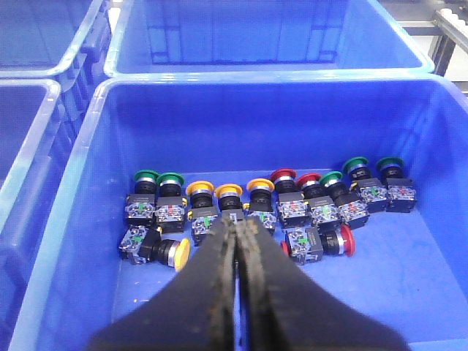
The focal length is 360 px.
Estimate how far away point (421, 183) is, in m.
0.492
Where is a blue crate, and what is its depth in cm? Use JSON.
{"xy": [325, 36], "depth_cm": 72.1}
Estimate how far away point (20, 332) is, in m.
0.221
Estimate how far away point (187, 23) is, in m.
0.679
